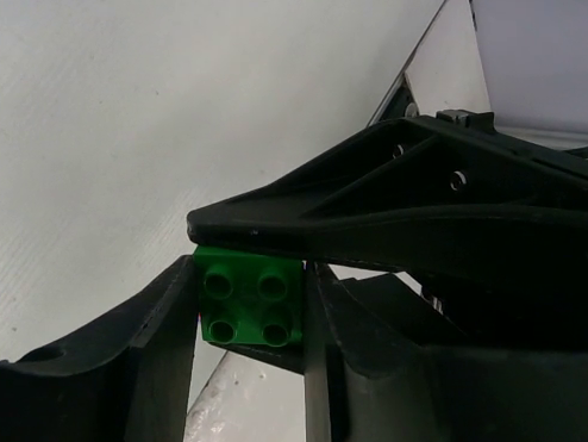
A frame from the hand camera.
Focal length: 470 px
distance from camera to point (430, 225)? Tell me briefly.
The depth is 11.2 centimeters.

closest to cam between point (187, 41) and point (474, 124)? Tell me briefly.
Point (474, 124), I think.

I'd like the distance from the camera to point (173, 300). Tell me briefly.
Approximately 10.7 centimeters.

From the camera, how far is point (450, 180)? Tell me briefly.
Estimated at 14.3 centimeters.

